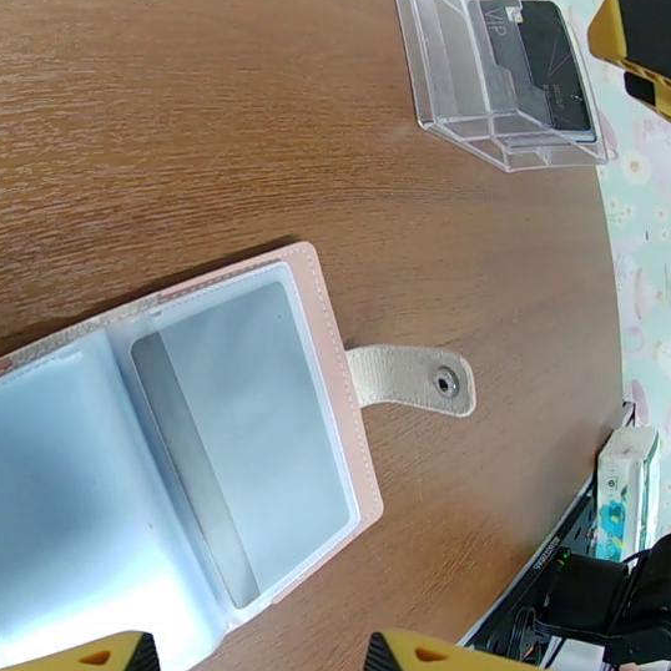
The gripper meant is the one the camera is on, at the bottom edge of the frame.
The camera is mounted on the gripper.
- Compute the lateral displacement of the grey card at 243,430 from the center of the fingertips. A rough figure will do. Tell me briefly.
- Looks like 1 centimeter left.
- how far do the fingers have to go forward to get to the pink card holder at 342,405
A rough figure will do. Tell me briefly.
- Something like 10 centimeters.
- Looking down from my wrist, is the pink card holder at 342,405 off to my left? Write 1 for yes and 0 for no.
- 0
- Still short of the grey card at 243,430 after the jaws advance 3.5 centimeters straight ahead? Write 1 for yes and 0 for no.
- 1
